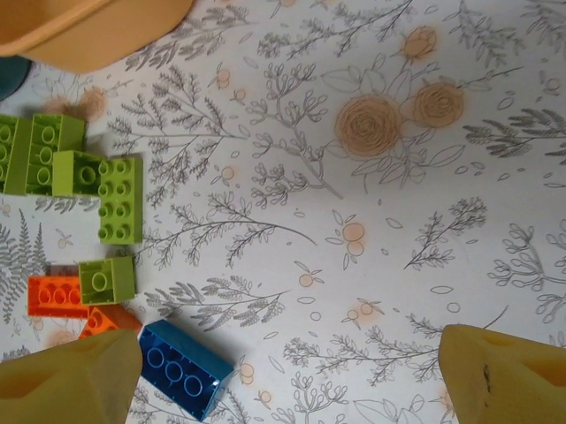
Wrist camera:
The horizontal direction the long green brick @ 14,128 must move in the image to reach the square green brick @ 107,280 is right.
The side of the image the long green brick @ 14,128 must move toward to reach the blue brick @ 181,368 is the right.
The vertical direction in the image that takes the gripper toward the long green brick @ 14,128 is up.
To place the blue brick @ 181,368 at the orange lego @ 54,296, the robot would have to move it horizontally to the left in the image.
